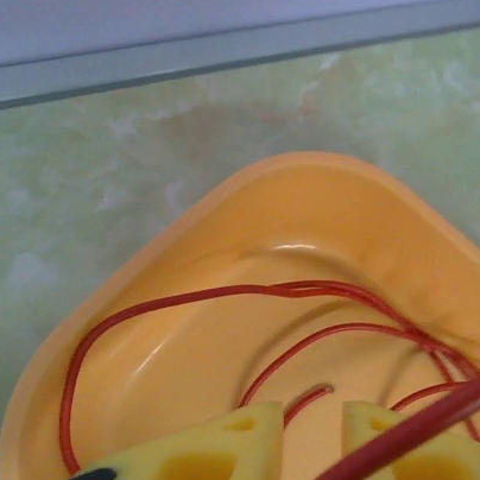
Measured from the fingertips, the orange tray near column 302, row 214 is 0.112 m away.
